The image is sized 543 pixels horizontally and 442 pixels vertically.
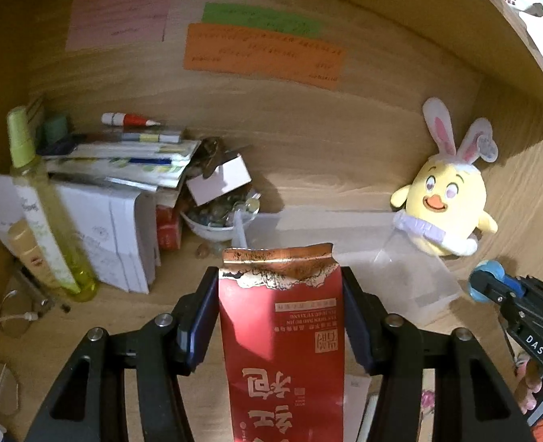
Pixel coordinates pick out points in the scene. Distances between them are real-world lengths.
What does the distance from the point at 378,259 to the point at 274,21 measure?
1.229 feet

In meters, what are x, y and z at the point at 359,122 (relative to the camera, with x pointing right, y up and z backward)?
(0.136, 0.150, -0.342)

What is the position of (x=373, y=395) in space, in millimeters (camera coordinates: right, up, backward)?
(107, -189, -198)

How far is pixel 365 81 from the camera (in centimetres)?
29.8

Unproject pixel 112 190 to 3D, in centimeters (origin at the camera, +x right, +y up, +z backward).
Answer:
(-13.5, 2.4, -17.7)

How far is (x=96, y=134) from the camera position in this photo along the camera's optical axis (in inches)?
9.64

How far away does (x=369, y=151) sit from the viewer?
37.8 centimetres

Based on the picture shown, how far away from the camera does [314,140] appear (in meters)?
0.351

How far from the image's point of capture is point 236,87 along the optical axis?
11.05 inches

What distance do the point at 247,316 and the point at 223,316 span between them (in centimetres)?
1.0

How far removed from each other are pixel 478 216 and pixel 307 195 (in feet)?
1.010

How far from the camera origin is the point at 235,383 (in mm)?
87

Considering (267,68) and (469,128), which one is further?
(469,128)

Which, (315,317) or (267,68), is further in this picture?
(267,68)

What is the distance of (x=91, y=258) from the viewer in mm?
216

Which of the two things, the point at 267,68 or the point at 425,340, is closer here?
the point at 425,340

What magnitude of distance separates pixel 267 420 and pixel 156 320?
0.066m

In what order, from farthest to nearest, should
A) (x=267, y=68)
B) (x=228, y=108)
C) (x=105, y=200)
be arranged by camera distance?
(x=228, y=108) > (x=267, y=68) > (x=105, y=200)

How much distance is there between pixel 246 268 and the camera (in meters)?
0.099

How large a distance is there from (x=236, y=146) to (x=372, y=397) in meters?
0.354

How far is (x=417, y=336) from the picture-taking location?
6.2cm

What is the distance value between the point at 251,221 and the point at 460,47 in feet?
1.429

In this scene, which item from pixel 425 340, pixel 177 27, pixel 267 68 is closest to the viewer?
pixel 425 340
